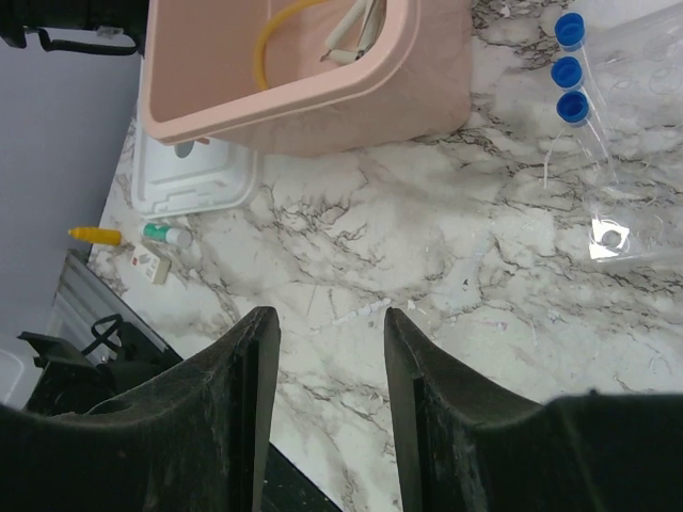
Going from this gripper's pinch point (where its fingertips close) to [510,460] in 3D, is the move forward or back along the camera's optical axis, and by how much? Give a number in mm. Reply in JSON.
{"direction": "back", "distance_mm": 106}

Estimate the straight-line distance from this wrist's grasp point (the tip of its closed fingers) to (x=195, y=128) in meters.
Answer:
0.19

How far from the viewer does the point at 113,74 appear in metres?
0.63

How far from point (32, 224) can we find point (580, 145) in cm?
66.9

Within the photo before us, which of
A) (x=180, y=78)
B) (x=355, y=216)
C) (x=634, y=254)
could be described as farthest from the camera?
(x=355, y=216)

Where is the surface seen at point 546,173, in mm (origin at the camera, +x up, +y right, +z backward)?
(54, 135, -301)

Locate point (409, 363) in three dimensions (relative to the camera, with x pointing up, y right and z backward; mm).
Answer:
(-22, 14, -95)

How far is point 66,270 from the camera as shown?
2.256 feet

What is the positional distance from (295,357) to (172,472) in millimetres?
357

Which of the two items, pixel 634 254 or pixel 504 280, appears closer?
pixel 634 254

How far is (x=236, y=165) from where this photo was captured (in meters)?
0.48

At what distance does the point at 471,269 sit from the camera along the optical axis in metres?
0.33

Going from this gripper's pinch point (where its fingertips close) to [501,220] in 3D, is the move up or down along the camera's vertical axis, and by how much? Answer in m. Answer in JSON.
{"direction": "up", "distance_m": 0.044}

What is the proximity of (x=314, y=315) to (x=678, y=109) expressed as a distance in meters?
0.29

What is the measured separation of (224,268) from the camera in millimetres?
479

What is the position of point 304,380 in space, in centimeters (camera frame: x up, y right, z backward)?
(-10.8, -3.2, -40.4)

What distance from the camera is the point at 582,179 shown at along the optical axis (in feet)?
0.94

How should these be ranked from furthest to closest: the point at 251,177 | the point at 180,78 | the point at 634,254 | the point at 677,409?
the point at 251,177 > the point at 180,78 > the point at 634,254 > the point at 677,409

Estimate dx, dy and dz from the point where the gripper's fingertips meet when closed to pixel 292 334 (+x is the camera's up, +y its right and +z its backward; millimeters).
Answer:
(-51, -40, -268)

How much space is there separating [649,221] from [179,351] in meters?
0.45

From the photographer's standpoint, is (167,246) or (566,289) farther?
(167,246)

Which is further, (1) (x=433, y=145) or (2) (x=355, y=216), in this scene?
(2) (x=355, y=216)

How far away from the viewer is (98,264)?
636 mm

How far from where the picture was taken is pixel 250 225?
0.46 metres

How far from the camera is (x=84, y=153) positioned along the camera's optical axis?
64.6cm

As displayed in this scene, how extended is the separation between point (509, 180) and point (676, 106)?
0.10m

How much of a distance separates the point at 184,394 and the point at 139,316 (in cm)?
53.7
